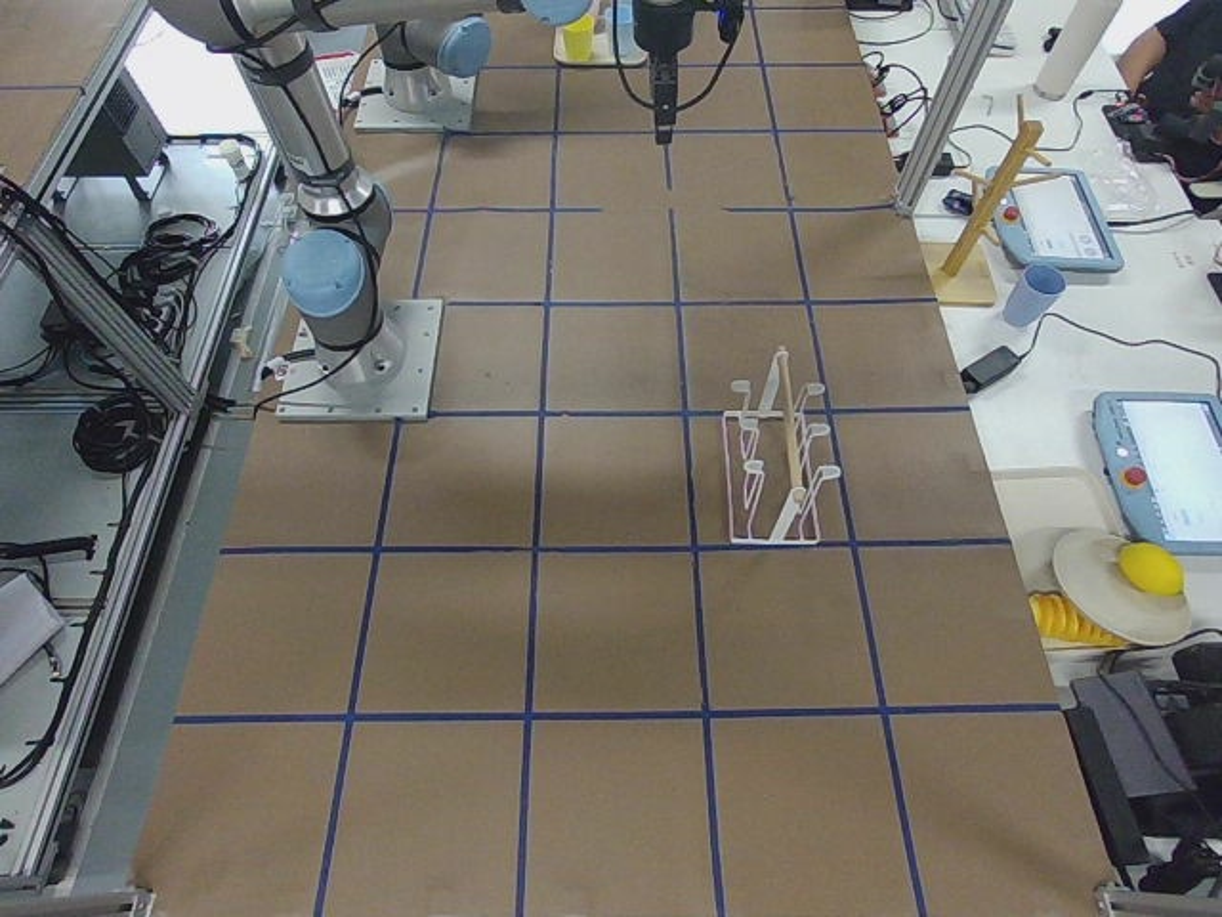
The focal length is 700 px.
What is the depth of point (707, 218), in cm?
140.6
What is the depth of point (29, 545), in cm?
177.6
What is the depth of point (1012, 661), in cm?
97.5
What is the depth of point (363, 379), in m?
1.176
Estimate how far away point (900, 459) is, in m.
1.132
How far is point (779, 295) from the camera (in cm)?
130.5
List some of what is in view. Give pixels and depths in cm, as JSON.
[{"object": "yellow lemon", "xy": [1146, 566], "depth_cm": 104.4}, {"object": "cream plate", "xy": [1089, 579], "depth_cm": 107.4}, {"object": "white wire cup rack", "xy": [776, 491], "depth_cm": 110.5}, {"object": "wooden mug tree stand", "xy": [969, 276], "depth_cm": 140.9}, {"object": "blue cup on desk", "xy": [1039, 287], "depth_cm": 130.4}]
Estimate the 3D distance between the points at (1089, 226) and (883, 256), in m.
0.487
